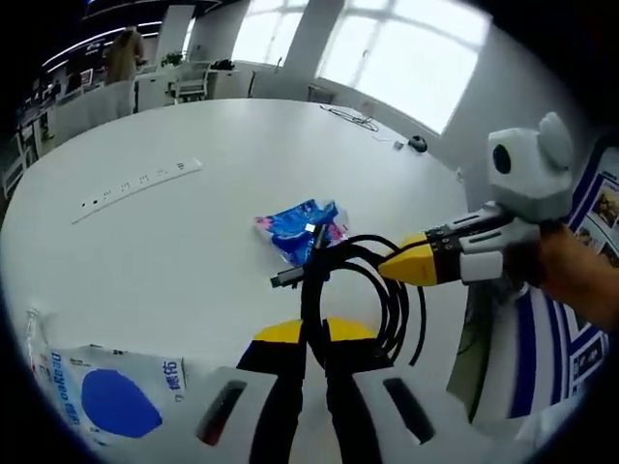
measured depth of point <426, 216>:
51 centimeters.
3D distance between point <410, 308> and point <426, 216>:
33 centimeters.
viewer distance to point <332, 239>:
31 centimeters.
